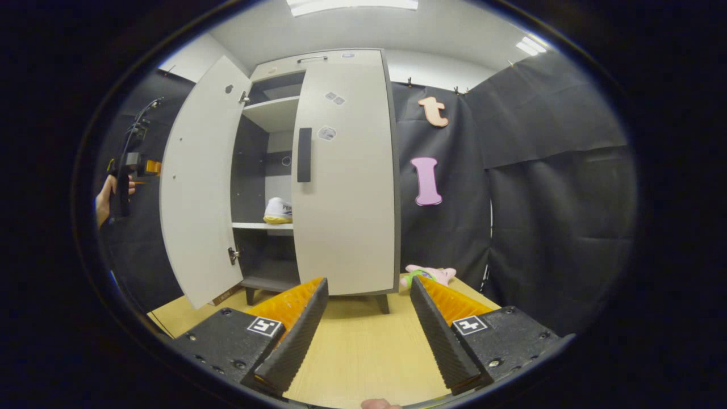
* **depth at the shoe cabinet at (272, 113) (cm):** 53.5
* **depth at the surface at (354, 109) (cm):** 43.6
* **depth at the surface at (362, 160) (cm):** 44.8
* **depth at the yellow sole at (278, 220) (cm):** 45.6
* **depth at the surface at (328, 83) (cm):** 42.0
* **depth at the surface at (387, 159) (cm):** 46.1
